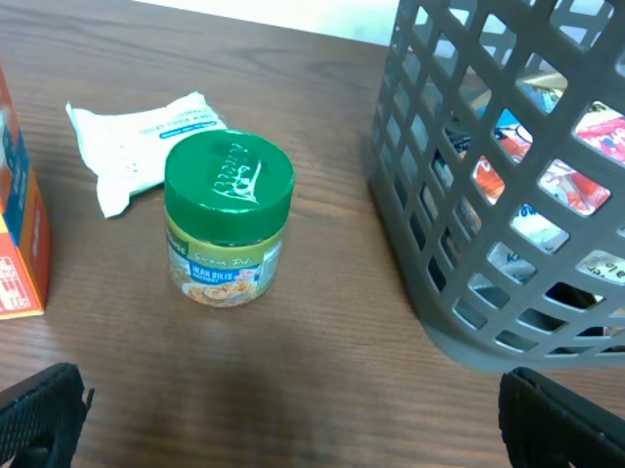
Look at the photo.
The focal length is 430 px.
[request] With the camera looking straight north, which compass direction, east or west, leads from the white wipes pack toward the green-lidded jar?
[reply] east
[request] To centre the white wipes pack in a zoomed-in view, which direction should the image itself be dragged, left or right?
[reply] right
